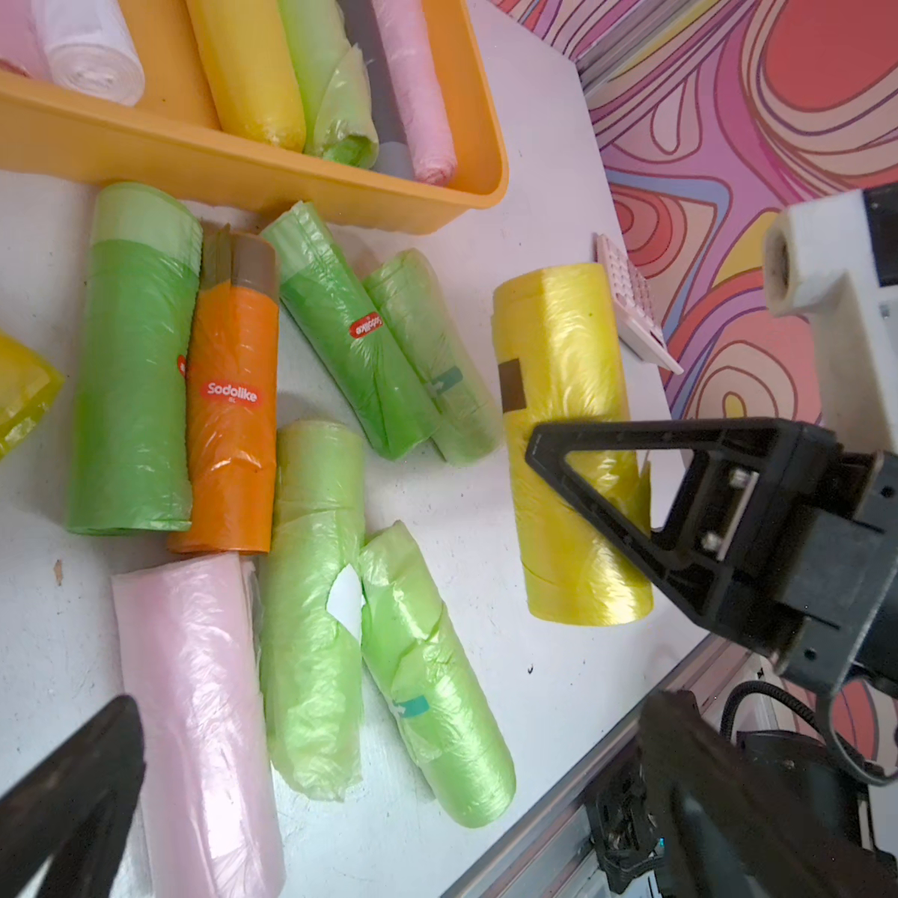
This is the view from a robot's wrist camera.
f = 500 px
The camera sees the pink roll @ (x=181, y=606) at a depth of 19.4 centimeters.
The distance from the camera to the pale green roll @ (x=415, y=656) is 26.0 centimeters.
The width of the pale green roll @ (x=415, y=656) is 4.8 centimeters.
